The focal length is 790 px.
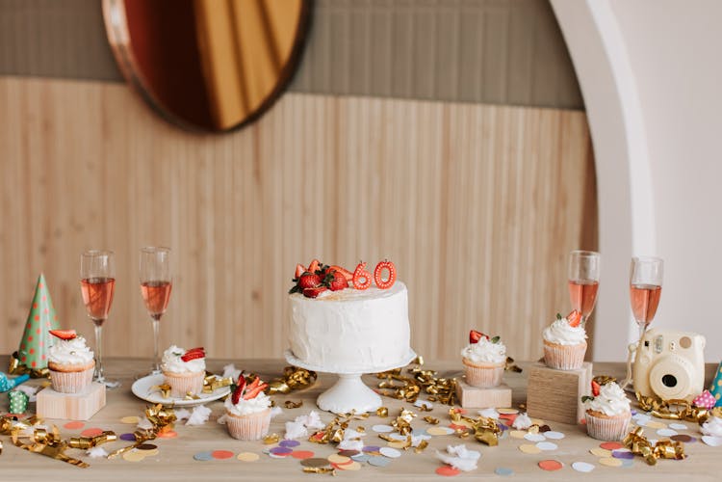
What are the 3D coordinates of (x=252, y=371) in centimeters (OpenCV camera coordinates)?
(-24, 29, 178)

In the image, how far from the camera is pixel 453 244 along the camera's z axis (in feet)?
9.89

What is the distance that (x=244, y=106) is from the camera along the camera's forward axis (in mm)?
2957

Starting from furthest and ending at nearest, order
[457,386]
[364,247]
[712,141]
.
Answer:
[364,247], [712,141], [457,386]

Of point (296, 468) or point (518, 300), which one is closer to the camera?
point (296, 468)

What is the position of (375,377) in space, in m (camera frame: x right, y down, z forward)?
(0.03, 0.30, 1.75)

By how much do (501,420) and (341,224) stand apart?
1.65m

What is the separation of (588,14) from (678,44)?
315mm

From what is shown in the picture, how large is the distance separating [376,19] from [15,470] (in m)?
2.11

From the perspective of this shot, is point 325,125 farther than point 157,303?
Yes

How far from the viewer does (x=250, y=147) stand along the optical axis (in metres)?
3.03

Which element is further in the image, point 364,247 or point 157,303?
point 364,247

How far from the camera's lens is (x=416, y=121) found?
2.95m

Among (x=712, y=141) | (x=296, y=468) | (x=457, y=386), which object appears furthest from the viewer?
(x=712, y=141)

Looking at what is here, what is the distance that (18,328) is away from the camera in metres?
3.17

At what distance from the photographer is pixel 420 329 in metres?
3.07

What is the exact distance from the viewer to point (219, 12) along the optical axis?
2943mm

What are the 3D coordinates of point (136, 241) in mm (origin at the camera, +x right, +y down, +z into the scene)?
(-888, 2, 3115)

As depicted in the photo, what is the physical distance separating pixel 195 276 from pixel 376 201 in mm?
771

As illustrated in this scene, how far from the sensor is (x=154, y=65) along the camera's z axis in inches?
117

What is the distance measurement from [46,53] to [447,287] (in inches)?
70.6

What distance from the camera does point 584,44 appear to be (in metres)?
2.68

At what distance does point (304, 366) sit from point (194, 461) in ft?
0.98
